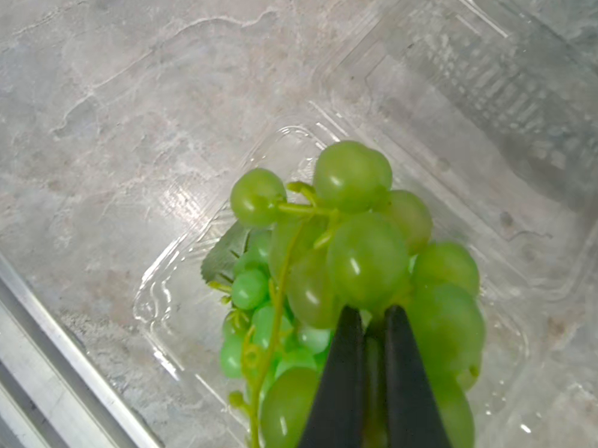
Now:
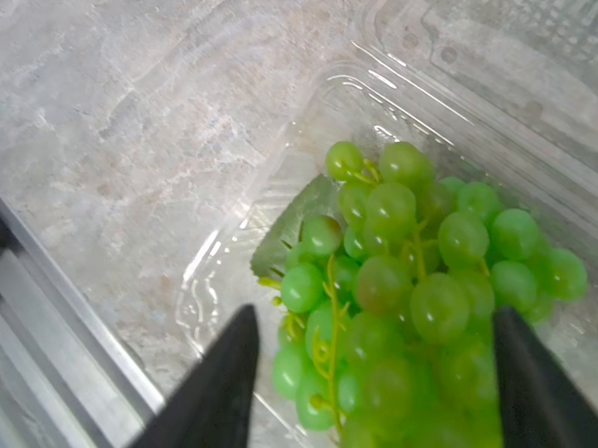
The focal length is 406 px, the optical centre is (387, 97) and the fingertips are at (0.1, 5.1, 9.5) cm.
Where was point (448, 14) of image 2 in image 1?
[388, 71]
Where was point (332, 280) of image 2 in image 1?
[274, 284]
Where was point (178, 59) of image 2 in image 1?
[141, 72]
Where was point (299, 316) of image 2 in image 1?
[245, 313]
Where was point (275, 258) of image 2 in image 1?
[223, 265]
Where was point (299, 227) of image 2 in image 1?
[246, 239]
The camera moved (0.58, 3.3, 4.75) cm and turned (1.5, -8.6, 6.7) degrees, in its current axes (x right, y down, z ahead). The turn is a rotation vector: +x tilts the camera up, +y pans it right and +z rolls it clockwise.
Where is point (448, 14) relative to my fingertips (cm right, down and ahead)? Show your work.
Same point in image 1: (388, 71)
Lens distortion: small
Without the rotation = (388, 71) rotated by (-1.5, 8.6, -6.7) degrees = (447, 78)
Disparity in y = 78 − 14 = 64 px
Pixels from centre = 78 − 97 = -19 px
Depth = (focal length × move down − pixels from centre × move ahead) ÷ disparity = (406 × 3.3 − (-19) × 4.75) ÷ 64 = (1339.8 − (-90.25)) ÷ 64 = 1430.05 ÷ 64 = 22.3 cm
Right of the camera ≈ 3.4 cm
Down from the camera ≈ -4.3 cm
From the fingertips = (right, down, depth) − fingertips = (3.4, -4.3, 22.3) − (0.1, 5.1, 9.5) = (3.3, -9.4, 12.8) cm
Between the fingers? no
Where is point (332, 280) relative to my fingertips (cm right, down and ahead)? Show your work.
Same point in image 1: (274, 284)
Lens distortion: small, but non-square pixels can throw off triangulation
Depth ≈ 14.9 cm
Right of the camera ≈ -2.0 cm
Down from the camera ≈ 6.3 cm
From the fingertips = (right, down, depth) − fingertips = (-2.0, 6.3, 14.9) − (0.1, 5.1, 9.5) = (-2.1, 1.2, 5.4) cm
Between the fingers? no
